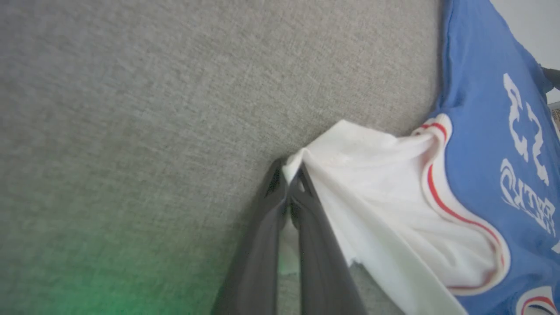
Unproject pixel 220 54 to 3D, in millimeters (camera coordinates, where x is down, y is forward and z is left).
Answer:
(-33, 74, 20)

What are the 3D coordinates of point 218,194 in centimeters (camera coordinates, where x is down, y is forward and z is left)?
(1.6, 7.7, 2.2)

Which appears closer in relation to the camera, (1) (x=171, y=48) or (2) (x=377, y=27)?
(1) (x=171, y=48)

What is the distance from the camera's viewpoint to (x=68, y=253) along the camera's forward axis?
0.194 feet

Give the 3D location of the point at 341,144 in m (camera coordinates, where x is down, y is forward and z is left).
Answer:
(-0.003, 0.102, -0.030)

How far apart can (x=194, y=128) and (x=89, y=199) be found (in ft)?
0.122

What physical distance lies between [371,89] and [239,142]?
71 millimetres

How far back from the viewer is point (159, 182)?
69 mm

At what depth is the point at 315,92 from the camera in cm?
9.3

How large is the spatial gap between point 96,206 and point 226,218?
0.040m

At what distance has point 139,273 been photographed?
67 mm

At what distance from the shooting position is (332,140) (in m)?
0.098

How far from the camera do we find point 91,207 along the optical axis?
0.062 m

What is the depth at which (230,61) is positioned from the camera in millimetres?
75

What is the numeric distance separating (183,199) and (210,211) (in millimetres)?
10

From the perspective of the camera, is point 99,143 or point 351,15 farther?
point 351,15

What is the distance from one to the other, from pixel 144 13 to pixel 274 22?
0.044 metres

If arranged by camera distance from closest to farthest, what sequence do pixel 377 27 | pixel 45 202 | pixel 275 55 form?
pixel 45 202
pixel 275 55
pixel 377 27

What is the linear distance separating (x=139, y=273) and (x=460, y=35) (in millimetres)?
215

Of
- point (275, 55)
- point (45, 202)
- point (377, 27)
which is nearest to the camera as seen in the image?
point (45, 202)

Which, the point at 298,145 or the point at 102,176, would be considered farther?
the point at 298,145

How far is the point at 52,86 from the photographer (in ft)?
0.183

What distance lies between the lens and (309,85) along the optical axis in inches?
3.59
